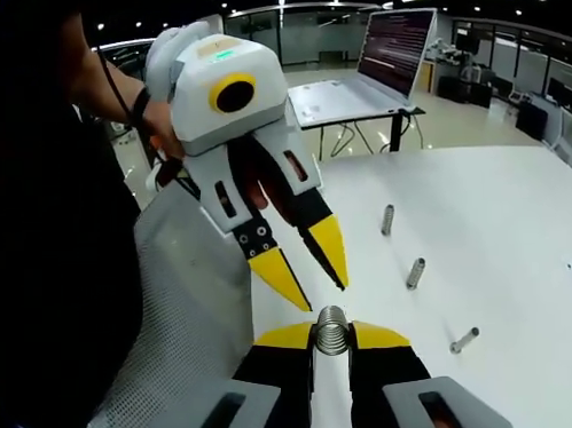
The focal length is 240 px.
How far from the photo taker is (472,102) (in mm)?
3359

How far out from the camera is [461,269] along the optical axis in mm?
293

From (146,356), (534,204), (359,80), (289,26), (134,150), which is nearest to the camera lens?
(146,356)

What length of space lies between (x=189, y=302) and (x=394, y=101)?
0.551 meters

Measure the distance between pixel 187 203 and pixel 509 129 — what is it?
454.2 centimetres

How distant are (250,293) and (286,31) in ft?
20.474

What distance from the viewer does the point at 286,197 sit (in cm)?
16.5

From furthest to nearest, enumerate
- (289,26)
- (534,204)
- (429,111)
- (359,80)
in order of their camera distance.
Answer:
(289,26), (429,111), (359,80), (534,204)

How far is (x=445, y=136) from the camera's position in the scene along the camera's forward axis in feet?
7.726

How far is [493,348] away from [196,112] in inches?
15.42

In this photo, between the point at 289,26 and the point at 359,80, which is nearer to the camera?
the point at 359,80

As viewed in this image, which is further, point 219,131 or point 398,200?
point 398,200

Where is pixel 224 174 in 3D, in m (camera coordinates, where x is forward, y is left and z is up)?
(0.157, 0.042, 0.026)

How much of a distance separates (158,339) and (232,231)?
15.0 cm

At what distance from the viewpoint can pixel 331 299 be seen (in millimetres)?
308

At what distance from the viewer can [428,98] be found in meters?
3.692

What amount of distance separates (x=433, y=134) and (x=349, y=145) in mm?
1143

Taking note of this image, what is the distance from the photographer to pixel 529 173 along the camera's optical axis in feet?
1.459

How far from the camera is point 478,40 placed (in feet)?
8.962

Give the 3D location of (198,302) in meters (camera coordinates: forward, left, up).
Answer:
(0.261, 0.106, -0.102)

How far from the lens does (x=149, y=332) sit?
18.7 centimetres

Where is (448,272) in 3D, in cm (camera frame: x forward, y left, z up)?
(29.5, -24.0, -8.9)

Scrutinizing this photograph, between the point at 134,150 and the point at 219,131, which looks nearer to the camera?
the point at 219,131
